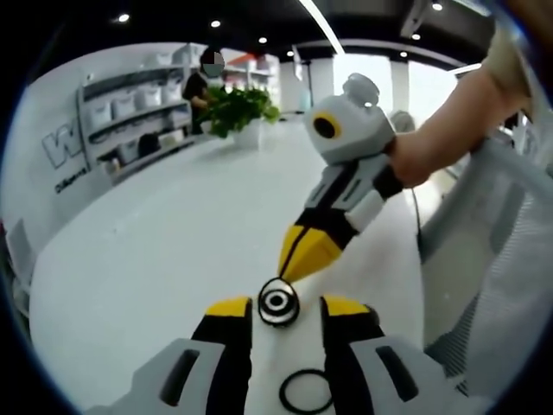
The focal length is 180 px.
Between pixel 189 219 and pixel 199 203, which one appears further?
pixel 199 203

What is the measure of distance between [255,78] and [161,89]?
8.274ft

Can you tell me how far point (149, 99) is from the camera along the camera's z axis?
137.0 centimetres

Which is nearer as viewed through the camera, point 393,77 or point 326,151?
point 326,151

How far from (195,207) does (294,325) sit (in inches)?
12.28

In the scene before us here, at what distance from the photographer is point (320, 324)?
0.149m

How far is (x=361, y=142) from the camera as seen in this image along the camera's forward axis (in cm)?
14.0

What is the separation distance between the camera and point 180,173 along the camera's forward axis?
0.607 meters

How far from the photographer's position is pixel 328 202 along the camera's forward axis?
6.54 inches

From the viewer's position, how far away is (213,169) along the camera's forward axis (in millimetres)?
579

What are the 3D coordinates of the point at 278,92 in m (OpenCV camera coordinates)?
(-0.101, -3.232, 4.173)

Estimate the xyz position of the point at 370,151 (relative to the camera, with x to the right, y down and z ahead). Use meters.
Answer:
(0.079, -0.055, 0.146)

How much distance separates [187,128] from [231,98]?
2314mm

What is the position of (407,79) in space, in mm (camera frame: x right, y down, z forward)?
(3386, -3590, 3103)

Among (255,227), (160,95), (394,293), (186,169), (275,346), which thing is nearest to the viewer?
(275,346)

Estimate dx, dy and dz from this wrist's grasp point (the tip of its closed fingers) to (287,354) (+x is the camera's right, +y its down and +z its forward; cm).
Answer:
(0.1, 6.6, 1.1)

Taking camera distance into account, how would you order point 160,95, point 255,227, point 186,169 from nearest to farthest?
point 255,227 → point 186,169 → point 160,95

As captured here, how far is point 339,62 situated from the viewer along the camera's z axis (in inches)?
145.14

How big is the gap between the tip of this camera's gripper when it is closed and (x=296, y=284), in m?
0.082

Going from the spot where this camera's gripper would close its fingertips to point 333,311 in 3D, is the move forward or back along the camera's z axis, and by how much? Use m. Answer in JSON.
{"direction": "back", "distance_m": 0.031}

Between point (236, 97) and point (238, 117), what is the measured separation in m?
0.093

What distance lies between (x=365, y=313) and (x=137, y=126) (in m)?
2.817

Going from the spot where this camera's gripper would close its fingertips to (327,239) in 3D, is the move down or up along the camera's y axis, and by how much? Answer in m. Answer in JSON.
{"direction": "up", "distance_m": 0.038}

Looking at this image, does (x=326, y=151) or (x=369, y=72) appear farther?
(x=369, y=72)

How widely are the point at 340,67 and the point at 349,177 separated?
18.399ft

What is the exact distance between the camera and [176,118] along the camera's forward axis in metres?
2.173

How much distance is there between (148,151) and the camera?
1641 millimetres
